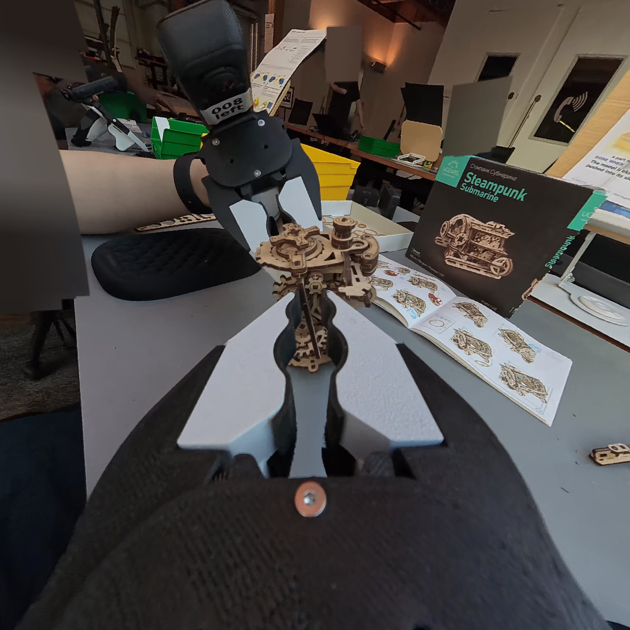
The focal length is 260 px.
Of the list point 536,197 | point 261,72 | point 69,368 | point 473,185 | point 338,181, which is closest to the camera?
point 536,197

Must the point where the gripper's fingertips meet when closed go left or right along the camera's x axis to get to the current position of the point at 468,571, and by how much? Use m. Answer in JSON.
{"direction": "right", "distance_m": 0.026}

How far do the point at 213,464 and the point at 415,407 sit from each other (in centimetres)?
5.3

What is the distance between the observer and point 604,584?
0.504ft

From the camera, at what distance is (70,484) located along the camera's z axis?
0.269 meters

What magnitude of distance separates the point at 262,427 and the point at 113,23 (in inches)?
193.91

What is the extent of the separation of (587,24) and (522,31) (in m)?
0.681

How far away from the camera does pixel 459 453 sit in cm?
6.1

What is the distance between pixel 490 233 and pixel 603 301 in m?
0.306

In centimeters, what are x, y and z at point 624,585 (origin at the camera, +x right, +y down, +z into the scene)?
(18.2, 15.8, 15.5)

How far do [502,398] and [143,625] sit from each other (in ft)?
0.988

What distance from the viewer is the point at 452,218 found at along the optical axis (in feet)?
1.315

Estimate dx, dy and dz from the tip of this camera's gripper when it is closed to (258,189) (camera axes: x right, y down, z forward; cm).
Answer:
(-4.8, -9.7, 7.9)

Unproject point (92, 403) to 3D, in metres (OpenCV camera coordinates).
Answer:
(-0.154, 0.061, 0.183)

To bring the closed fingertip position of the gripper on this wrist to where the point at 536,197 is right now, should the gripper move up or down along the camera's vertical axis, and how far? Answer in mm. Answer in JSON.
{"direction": "up", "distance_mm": 125}

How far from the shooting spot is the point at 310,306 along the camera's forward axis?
161 mm

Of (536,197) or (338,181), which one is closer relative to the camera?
(536,197)

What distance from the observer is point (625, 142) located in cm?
35.8

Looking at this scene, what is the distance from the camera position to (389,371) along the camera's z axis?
8.3 cm

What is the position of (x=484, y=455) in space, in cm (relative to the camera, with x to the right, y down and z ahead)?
(3.9, 3.2, 6.1)

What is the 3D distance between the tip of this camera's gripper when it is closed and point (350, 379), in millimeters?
80

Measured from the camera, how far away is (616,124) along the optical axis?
0.366m

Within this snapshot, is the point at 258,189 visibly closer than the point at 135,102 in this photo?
Yes

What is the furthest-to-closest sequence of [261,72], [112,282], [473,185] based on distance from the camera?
[261,72] → [473,185] → [112,282]

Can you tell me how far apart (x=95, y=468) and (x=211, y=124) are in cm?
24.9

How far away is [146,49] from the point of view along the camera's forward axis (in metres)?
4.759

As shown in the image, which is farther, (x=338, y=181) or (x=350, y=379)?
(x=338, y=181)
